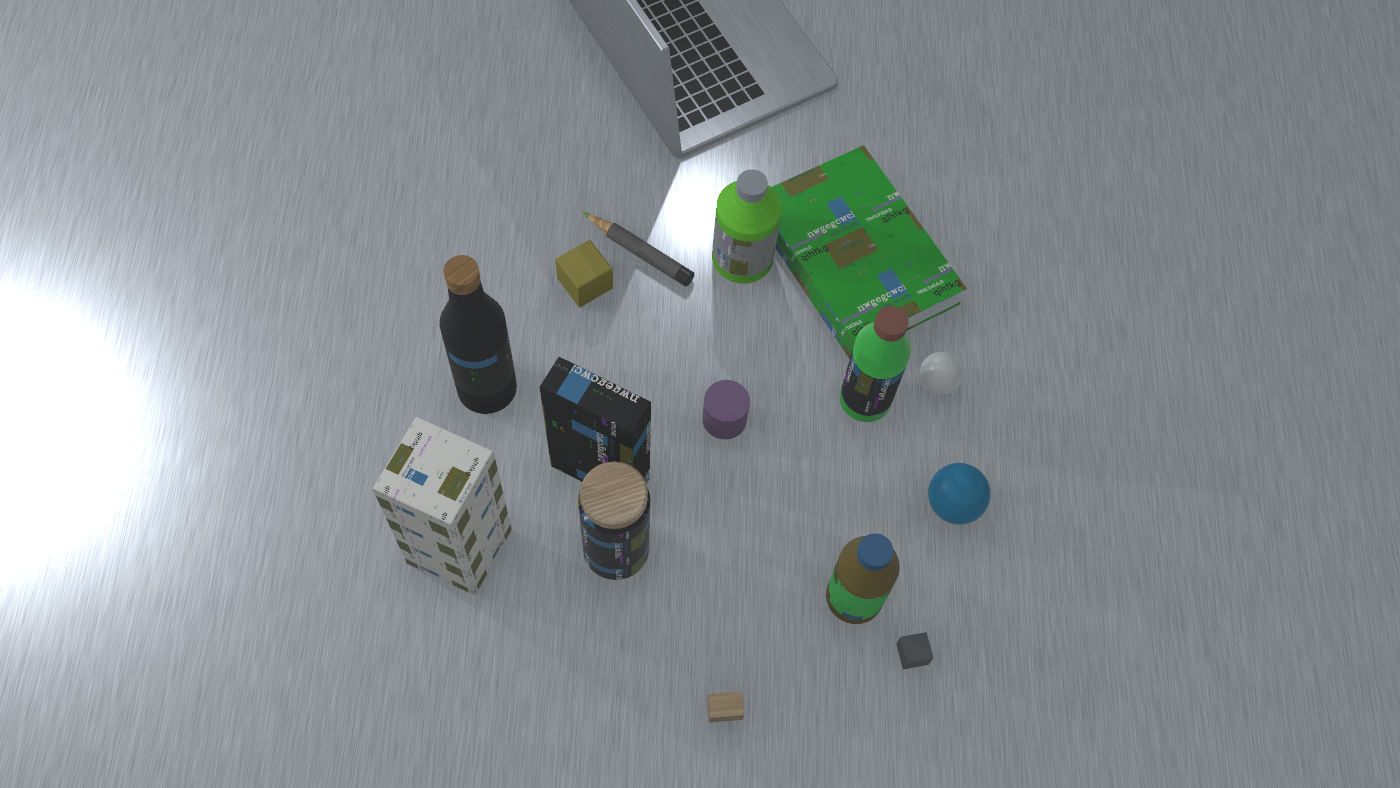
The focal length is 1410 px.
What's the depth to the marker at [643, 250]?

1.47 m

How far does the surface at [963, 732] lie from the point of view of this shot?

1.29 m

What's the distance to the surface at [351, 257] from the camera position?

1.48 m

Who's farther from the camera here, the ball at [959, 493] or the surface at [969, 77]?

The surface at [969, 77]

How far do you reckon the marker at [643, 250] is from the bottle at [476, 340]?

0.27 m

